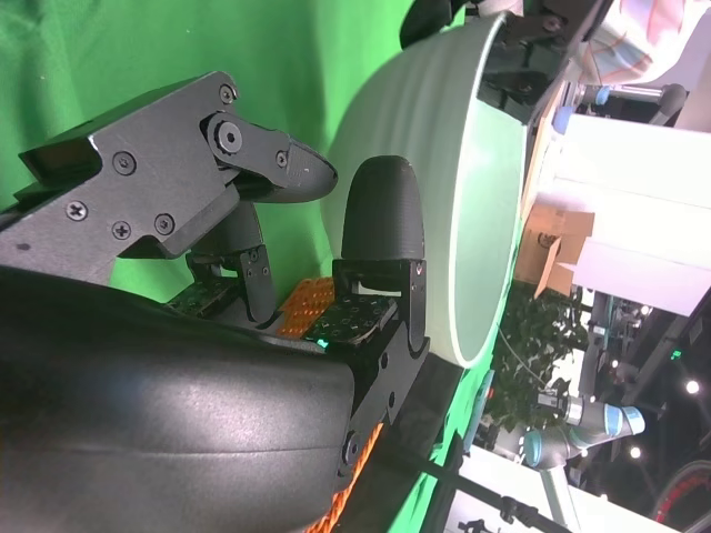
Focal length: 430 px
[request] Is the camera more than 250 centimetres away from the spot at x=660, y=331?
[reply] yes
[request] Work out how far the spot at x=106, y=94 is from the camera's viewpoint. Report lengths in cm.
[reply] 18.0 centimetres
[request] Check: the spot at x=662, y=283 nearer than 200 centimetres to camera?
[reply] no
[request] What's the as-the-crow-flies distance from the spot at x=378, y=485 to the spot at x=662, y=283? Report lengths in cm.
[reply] 232.0 centimetres
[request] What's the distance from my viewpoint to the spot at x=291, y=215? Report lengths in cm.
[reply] 33.4 centimetres
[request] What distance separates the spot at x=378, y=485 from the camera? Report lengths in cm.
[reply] 81.5 centimetres
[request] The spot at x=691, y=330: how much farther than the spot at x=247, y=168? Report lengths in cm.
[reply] 429.6 centimetres
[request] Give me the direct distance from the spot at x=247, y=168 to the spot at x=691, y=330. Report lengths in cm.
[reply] 554.5 centimetres
